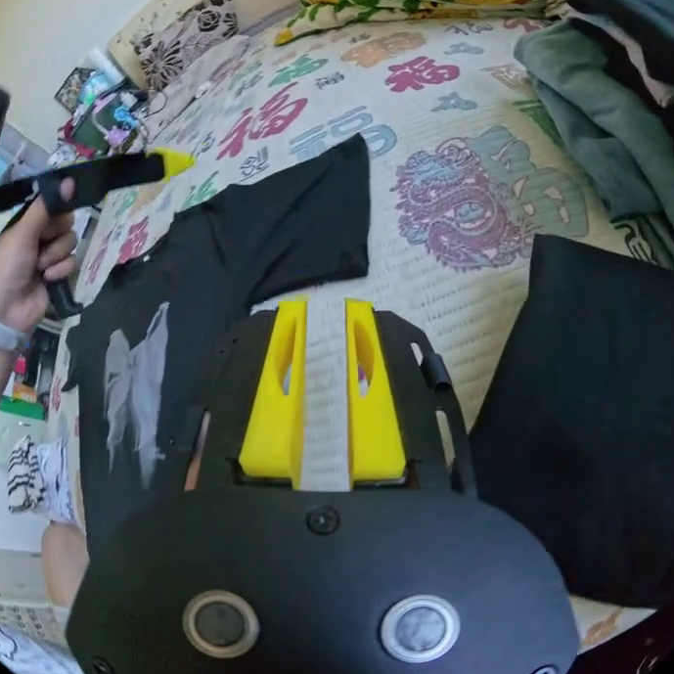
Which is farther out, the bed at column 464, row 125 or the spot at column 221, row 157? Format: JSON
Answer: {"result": "spot at column 221, row 157"}
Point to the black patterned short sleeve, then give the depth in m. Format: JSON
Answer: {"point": [229, 262], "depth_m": 0.360}
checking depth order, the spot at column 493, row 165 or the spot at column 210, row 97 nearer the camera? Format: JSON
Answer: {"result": "spot at column 493, row 165"}
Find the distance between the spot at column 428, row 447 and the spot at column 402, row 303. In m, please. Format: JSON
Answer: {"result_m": 0.200}
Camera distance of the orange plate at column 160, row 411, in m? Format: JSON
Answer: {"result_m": null}
